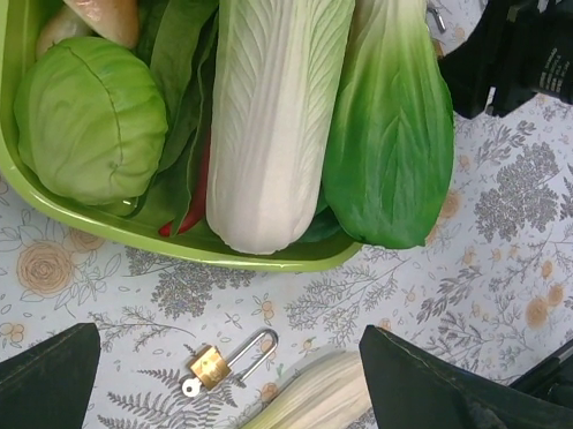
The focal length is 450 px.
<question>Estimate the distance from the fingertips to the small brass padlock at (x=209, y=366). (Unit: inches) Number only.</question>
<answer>9.3</answer>
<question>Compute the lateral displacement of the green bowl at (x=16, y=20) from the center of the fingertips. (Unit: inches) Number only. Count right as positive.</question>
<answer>-5.0</answer>
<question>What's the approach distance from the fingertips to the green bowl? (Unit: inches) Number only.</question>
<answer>7.8</answer>
